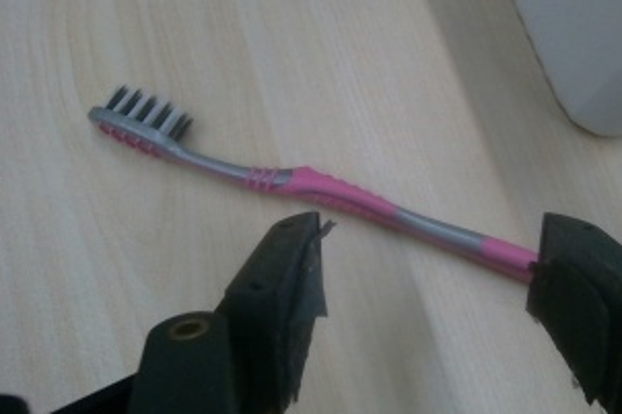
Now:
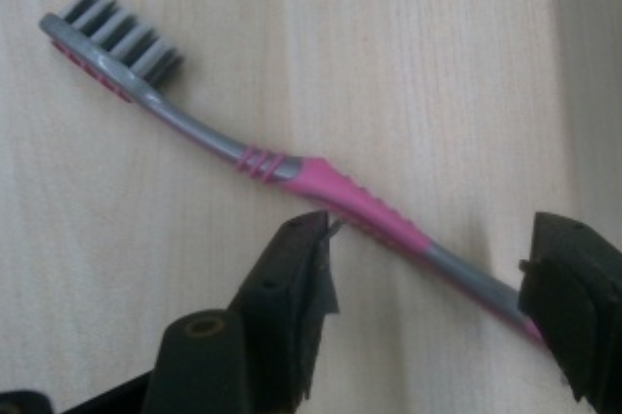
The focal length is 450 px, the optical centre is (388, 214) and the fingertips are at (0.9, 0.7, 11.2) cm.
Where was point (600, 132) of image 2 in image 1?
[500, 115]
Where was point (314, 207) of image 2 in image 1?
[306, 206]
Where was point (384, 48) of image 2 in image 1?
[332, 89]
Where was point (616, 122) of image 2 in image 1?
[510, 106]
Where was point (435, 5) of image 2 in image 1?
[361, 54]
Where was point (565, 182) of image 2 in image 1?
[485, 153]
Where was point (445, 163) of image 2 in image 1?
[395, 156]
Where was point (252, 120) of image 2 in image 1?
[248, 154]
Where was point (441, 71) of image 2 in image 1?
[376, 96]
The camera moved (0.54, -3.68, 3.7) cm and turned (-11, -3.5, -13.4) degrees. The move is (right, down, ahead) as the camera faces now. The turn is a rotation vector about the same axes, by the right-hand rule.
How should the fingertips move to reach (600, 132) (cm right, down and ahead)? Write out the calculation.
In image 1: (500, 115)
Lens distortion: small
With the camera's turn undone = (500, 115) rotated by (11, 3.5, 13.4) degrees = (569, 52)
Shift in y = 52 - 132 = -80 px
Pixels from centre = 52 - 214 = -162 px
Depth = (focal length * move down - pixels from centre * move ahead) / shift = (450 * (-3.68) - (-162) * 3.7) / (-80) = (-1656 - (-599.4)) / (-80) = -1056.6 / (-80) = 13.2 cm
Right of the camera = (x - centre x) * depth / focal length = (600 - 388) * 13.2 / 450 = 6.2 cm
Down from the camera = (y - centre y) * depth / focal length = (132 - 214) * 13.2 / 450 = -2.4 cm
Offset = (right, down, depth) - fingertips = (6.2, -2.4, 13.2) - (0.9, 0.7, 11.2) = (5.3, -3.1, 2.0) cm
Between the fingers? no
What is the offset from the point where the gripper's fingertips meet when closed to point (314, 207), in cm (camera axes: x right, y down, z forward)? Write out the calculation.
In image 1: (306, 206)
Lens distortion: small
With the camera's turn undone = (306, 206) rotated by (11, 3.5, 13.4) degrees = (347, 103)
Shift in y = 103 - 207 = -104 px
Pixels from centre = 103 - 214 = -111 px
Depth = (focal length * move down - pixels from centre * move ahead) / shift = (450 * (-3.68) - (-111) * 3.7) / (-104) = (-1656 - (-410.7)) / (-104) = -1245.3 / (-104) = 12.0 cm
Right of the camera = (x - centre x) * depth / focal length = (314 - 388) * 12.0 / 450 = -2.0 cm
Down from the camera = (y - centre y) * depth / focal length = (207 - 214) * 12.0 / 450 = -0.2 cm
Offset = (right, down, depth) - fingertips = (-2.0, -0.2, 12.0) - (0.9, 0.7, 11.2) = (-2.9, -0.9, 0.8) cm
Between the fingers? maybe
